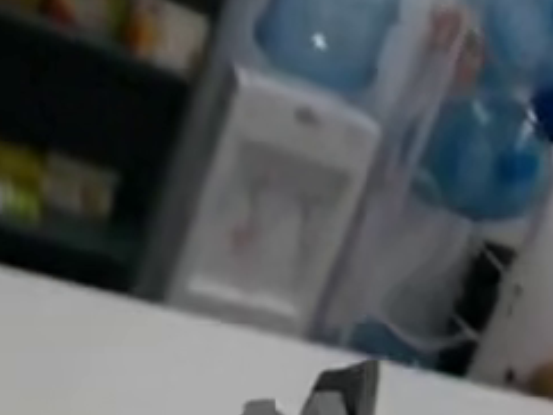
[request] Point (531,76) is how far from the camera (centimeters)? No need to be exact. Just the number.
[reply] 147
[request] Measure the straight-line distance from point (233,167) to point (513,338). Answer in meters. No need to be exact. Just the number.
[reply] 1.07
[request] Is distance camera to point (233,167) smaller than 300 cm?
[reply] yes
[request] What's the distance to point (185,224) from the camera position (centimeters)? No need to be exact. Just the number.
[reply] 154
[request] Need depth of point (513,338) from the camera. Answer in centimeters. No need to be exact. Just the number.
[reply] 208
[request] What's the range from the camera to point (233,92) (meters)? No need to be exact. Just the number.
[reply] 1.46
